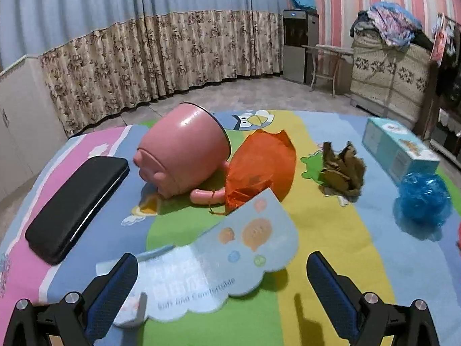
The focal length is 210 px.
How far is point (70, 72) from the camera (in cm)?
125.8
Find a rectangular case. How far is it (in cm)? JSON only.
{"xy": [65, 217], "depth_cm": 17.2}
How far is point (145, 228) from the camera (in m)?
0.171
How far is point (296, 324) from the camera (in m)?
0.108
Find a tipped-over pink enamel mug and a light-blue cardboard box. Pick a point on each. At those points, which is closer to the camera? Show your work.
Tipped-over pink enamel mug: at (186, 146), depth ≈ 16.6 cm
Light-blue cardboard box: at (384, 146), depth ≈ 20.2 cm
Compare the depths: 16.6 < 20.2
Closer: tipped-over pink enamel mug
